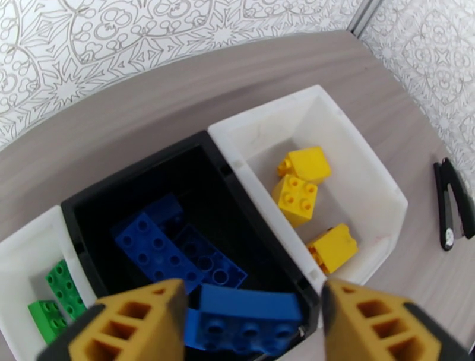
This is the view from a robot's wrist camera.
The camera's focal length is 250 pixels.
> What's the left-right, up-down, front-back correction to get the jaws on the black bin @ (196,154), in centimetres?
Left by 3.9 centimetres, up by 1.6 centimetres, forward by 10.4 centimetres
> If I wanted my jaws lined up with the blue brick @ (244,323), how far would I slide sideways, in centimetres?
Left by 0.4 centimetres
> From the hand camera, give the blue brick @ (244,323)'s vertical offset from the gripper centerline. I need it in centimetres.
Down by 0.7 centimetres
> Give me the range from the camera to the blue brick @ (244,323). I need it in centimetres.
Around 8.4 centimetres
